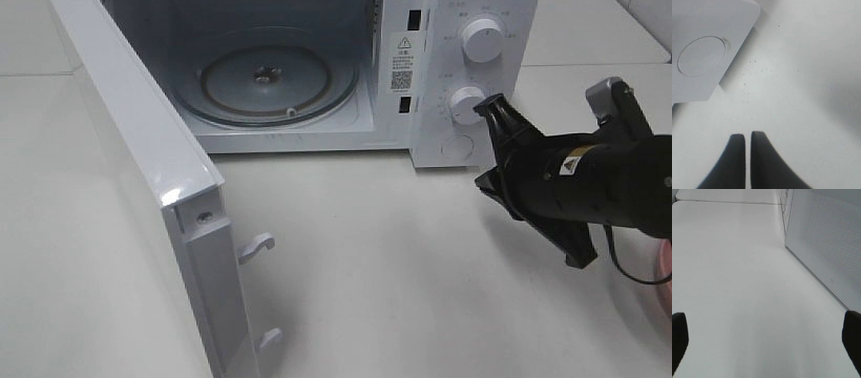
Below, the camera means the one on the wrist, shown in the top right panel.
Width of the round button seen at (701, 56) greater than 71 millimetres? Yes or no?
No.
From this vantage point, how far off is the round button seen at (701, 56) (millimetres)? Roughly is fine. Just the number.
177
